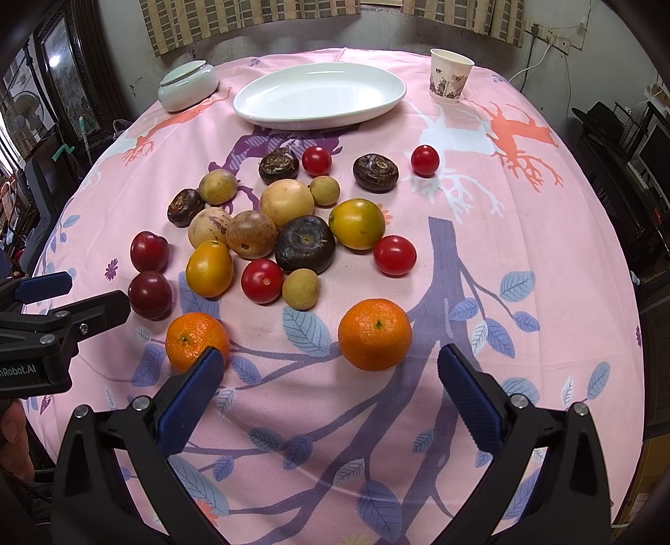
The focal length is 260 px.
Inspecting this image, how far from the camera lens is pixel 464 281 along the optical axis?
18.5cm

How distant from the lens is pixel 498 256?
7.54 inches

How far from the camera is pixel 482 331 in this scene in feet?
0.54

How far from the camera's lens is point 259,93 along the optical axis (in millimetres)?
343

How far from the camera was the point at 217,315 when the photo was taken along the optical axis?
0.613ft

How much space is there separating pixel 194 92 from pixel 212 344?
50.9 centimetres

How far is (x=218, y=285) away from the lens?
6.98 inches

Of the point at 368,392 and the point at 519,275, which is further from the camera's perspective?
the point at 519,275

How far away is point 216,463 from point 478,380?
0.562ft

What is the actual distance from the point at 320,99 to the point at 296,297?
0.32m

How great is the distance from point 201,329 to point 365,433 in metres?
0.12

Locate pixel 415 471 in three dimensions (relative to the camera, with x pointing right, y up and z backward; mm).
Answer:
(54, -128, -124)

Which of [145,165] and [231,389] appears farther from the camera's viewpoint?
[145,165]

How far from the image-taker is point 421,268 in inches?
7.61

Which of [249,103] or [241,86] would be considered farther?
[241,86]

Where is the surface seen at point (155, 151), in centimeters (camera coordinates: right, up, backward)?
(-29.2, 20.2, -31.6)

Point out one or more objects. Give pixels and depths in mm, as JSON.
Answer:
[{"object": "orange", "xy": [374, 333], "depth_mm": 140}]

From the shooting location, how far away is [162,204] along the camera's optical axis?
0.828 feet
